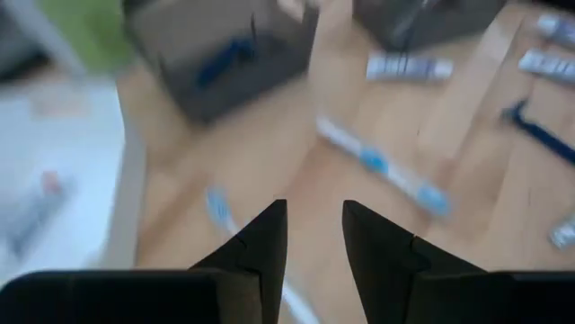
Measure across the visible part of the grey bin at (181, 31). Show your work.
Actual size ≈ 20.8 cm
Edges: (147, 61), (308, 61)
Apparent size = 308 - 147 = 161 px
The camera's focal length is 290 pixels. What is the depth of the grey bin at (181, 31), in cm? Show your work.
Depth = focal length * actual size / apparent size = 290 * 20.8 / 161 = 37.5 cm
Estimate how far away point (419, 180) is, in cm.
30.1
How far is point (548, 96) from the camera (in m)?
0.36
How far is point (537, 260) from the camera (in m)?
0.26
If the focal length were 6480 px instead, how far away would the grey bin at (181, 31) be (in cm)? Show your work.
Depth = focal length * actual size / apparent size = 6480 * 20.8 / 161 = 837.2 cm
